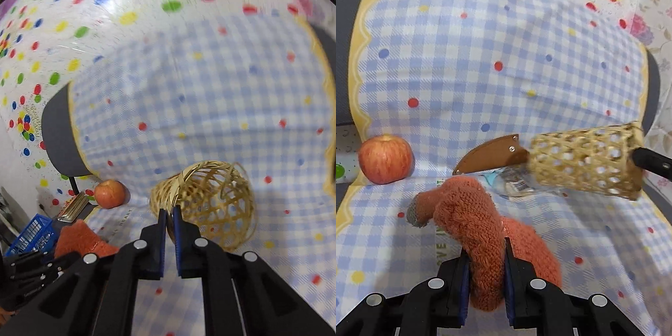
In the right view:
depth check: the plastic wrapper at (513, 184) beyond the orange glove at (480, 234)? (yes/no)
Yes
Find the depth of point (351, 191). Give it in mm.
224mm or so.
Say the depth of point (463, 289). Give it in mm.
Estimated at 70mm.
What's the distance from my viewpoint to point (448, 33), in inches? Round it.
I'd say 9in.
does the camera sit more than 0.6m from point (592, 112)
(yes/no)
No
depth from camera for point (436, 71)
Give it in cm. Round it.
Roughly 24cm from the viewpoint.
